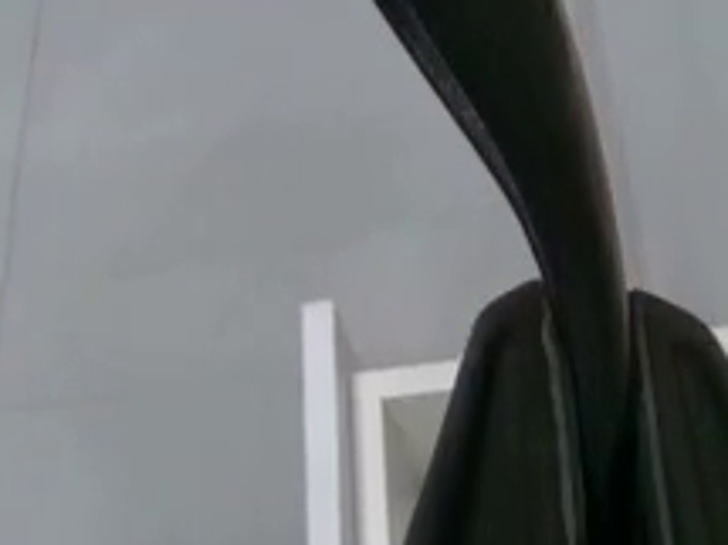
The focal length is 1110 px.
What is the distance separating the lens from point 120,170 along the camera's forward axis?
140.5 cm

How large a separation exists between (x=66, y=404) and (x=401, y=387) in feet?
2.357

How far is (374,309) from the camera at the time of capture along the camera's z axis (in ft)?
3.993

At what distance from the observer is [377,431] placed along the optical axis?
61.8 cm

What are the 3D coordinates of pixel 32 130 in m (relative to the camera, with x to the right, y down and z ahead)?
(-0.410, -0.176, 1.476)

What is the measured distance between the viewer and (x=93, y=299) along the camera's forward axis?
4.335 ft

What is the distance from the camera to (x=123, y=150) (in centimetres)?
142.2

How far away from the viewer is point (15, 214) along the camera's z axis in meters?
1.415

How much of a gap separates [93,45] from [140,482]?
626 millimetres

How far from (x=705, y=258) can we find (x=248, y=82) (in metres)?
0.903

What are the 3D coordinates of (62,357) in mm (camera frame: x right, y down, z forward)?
(-333, 97, 1295)

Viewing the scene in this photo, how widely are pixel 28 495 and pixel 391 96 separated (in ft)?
1.999

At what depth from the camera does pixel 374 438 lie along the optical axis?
616 mm

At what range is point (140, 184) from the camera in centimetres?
138.9

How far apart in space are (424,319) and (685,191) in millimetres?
565

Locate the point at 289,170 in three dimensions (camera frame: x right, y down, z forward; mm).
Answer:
(-83, -118, 1341)

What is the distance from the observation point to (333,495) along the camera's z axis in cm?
56.5
